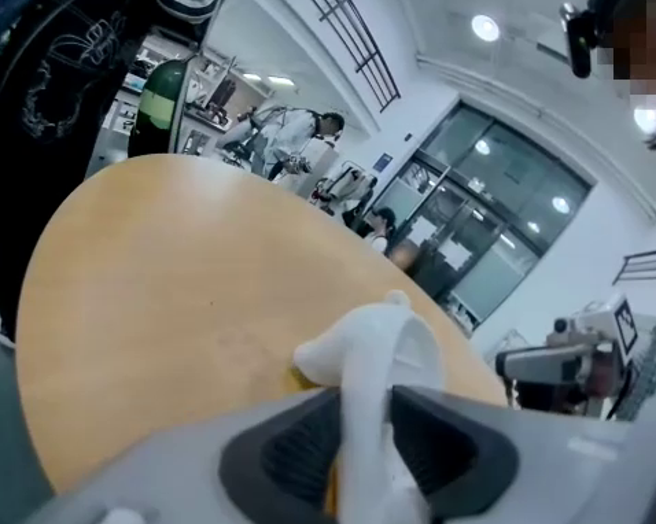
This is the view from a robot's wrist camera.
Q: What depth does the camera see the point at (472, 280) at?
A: 2.96 m
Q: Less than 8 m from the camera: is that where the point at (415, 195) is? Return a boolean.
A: True
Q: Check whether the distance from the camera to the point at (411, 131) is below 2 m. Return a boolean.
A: False
